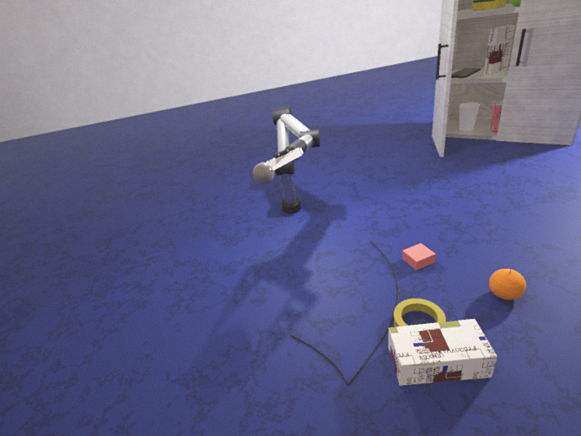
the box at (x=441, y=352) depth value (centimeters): 62.1
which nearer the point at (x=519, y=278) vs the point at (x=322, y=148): point at (x=519, y=278)
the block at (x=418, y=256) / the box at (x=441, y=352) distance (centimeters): 32.6
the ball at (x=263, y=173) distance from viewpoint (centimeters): 86.9
